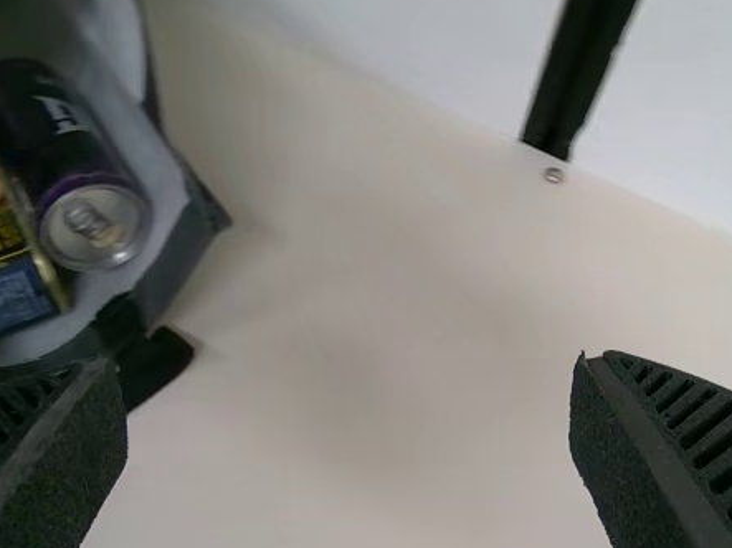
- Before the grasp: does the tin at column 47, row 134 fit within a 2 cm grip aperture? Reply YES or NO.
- NO
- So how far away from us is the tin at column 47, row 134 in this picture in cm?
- From where the picture was taken, the tin at column 47, row 134 is about 34.8 cm away.
